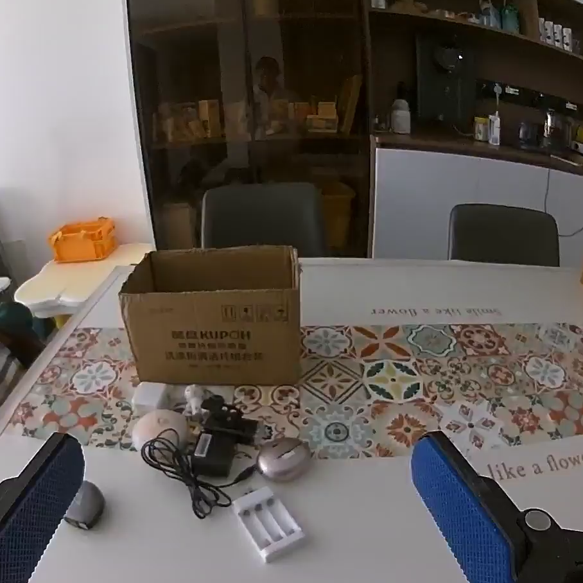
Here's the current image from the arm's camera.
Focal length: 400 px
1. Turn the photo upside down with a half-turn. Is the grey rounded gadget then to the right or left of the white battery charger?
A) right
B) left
A)
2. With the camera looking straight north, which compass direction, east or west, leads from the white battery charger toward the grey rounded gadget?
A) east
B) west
B)
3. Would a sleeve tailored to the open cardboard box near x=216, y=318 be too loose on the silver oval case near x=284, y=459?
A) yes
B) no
A)
